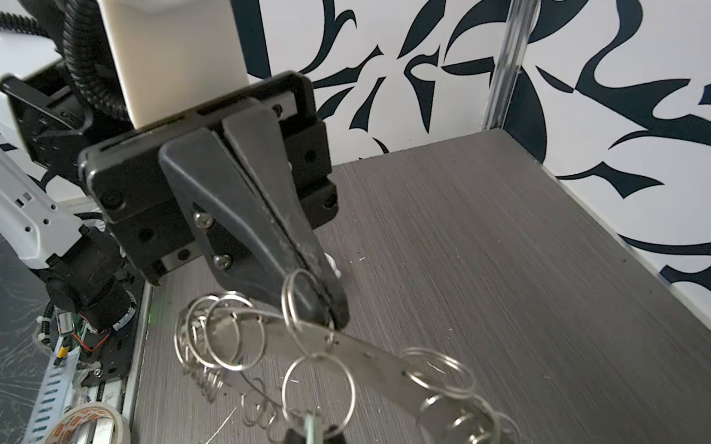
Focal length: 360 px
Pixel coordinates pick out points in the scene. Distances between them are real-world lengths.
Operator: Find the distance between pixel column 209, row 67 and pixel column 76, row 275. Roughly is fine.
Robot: 38cm
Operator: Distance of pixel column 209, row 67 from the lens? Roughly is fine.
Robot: 14cm
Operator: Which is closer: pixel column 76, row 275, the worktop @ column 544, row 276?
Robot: pixel column 76, row 275
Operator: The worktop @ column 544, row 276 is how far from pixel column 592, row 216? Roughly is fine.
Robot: 20cm
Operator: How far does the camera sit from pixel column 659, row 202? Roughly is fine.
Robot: 55cm
